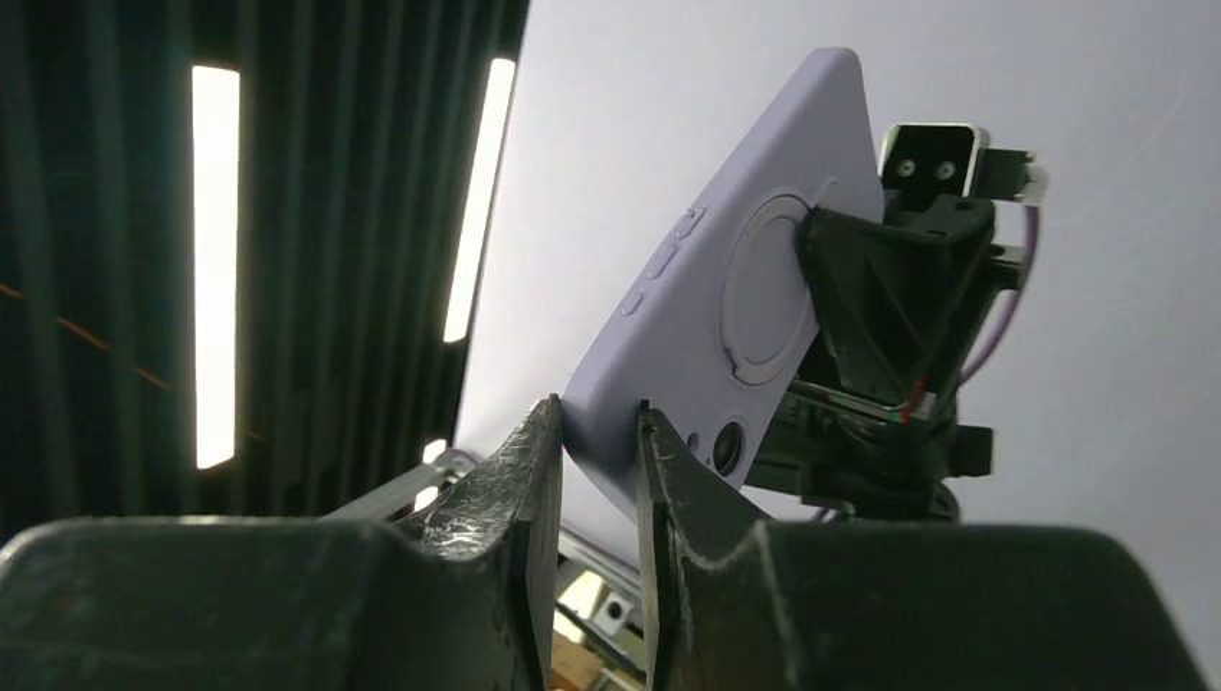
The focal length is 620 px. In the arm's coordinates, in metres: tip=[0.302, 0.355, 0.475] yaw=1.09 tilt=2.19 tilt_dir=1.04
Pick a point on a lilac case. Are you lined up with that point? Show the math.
Lilac case: at (701, 344)
Going straight down, the gripper lands at: (623, 431)
Error right in the image ≈ 0.034 m
Error up in the image ≈ -0.002 m
Image right, in the arm's axes = (cos(yaw), sin(yaw)) = (cos(1.09), sin(1.09)) = (0.462, 0.887)
Image up, in the arm's axes = (-sin(yaw), cos(yaw)) = (-0.887, 0.462)
Move = error right × image right + error up × image up = 0.034 × (0.462, 0.887) + (-0.002) × (-0.887, 0.462) = (0.017, 0.029) m
Target = tip + move = (0.302, 0.355) + (0.017, 0.029) = (0.319, 0.384) m
Distance to move = √(0.017² + 0.029²) = 0.034 m
Lined up (within 0.02 m)? 0.034 ≥ 0.02, so no
